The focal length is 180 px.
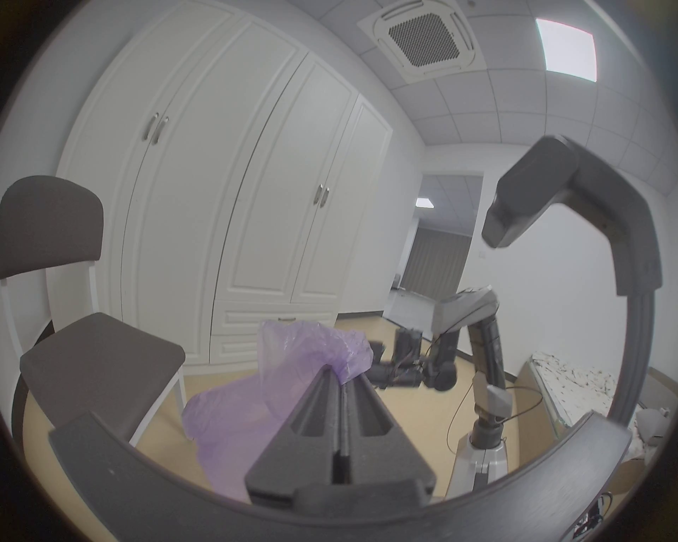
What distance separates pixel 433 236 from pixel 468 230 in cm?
128.5

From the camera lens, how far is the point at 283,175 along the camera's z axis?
75.5cm

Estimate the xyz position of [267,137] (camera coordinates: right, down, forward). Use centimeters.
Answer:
(-30.5, -58.0, 64.6)

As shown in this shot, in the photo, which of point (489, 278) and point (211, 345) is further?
point (489, 278)

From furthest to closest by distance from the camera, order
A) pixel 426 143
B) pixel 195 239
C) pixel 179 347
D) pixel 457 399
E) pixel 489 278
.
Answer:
pixel 426 143 > pixel 489 278 > pixel 457 399 > pixel 195 239 > pixel 179 347

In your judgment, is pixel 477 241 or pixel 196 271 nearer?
pixel 196 271

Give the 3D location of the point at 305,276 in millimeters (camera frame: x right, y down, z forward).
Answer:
(-181, 23, 1008)

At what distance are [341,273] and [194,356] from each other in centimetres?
95.5

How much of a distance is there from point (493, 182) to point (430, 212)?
3741mm

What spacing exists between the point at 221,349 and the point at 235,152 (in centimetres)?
90.6

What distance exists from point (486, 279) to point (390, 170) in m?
1.78

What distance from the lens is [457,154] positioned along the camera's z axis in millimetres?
2143

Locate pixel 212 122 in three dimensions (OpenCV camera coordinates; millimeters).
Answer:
(-479, -571, 485)

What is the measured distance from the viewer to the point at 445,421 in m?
0.83

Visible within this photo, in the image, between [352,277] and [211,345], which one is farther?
[352,277]

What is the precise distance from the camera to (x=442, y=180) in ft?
11.12

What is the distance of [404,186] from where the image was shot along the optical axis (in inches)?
92.06

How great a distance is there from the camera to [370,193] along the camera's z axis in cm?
114.6

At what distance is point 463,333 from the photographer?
188.8 centimetres

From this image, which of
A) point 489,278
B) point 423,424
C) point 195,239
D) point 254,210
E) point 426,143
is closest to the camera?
point 195,239

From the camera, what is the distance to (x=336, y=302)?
1.23 metres

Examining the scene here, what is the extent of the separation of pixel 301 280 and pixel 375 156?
0.93 meters

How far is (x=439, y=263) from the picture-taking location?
546.3 cm
